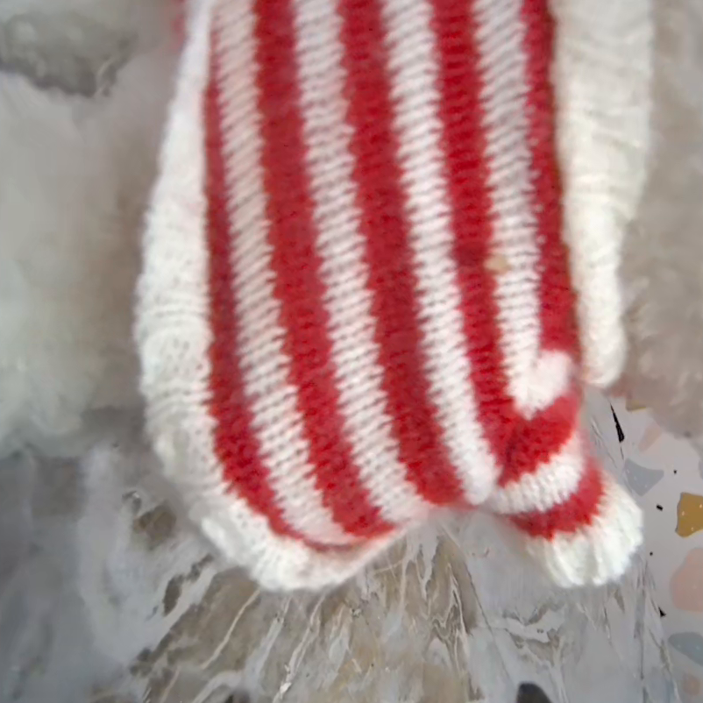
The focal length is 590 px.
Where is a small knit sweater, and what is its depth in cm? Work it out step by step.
Location: (408, 129)
Edges: (150, 207), (629, 216)
Size in pixels = sqrt((629 - 150)**2 + (216 - 207)**2) = 479 px
Physical size ~ 7.5 cm
Distance = focal length * physical size / size in pixels = 590 * 7.5 / 479 = 9.2 cm
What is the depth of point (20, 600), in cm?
13.4
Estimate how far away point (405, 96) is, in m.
0.090
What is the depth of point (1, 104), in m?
0.093
